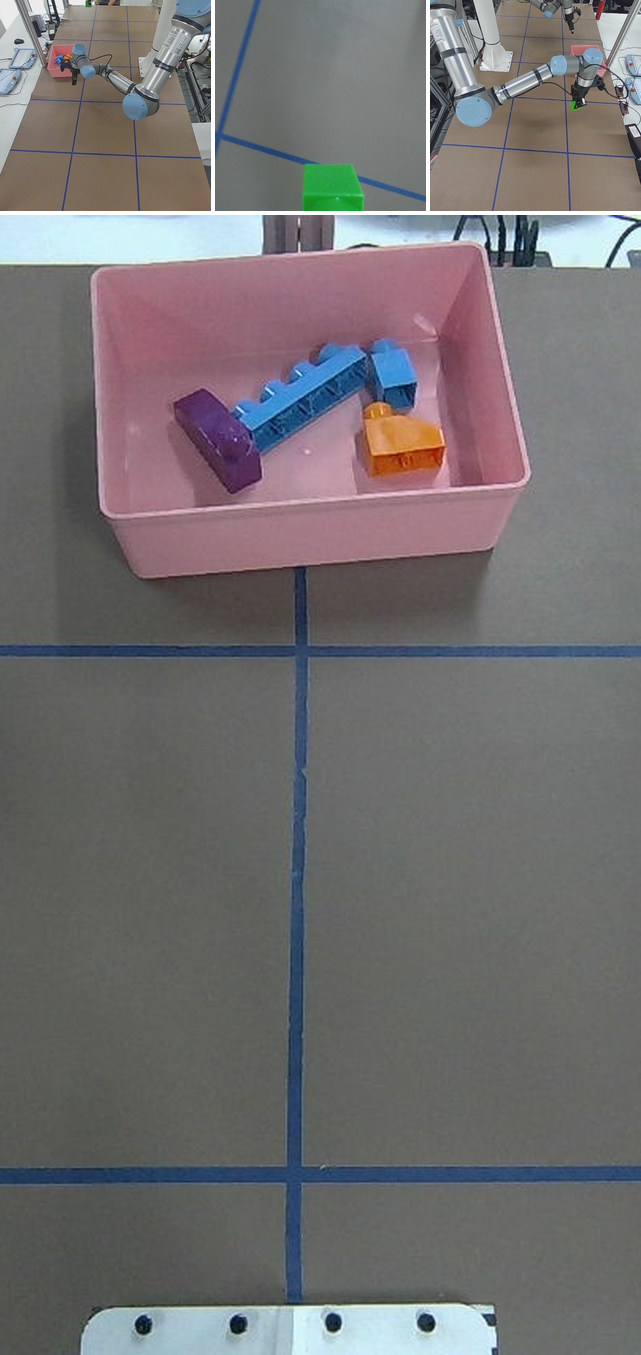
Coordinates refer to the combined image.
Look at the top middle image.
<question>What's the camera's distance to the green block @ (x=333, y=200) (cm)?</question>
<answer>16.3cm or so.</answer>
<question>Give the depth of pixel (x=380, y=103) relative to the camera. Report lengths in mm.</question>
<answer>425mm, roughly.</answer>
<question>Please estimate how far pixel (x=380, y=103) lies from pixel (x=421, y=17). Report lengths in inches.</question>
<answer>roughly 6.1in</answer>
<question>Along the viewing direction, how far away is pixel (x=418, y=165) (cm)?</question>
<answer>Estimated at 43.2cm.</answer>
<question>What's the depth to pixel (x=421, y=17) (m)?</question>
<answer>Estimated at 0.425m.</answer>
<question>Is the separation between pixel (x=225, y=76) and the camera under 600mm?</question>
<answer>Yep.</answer>
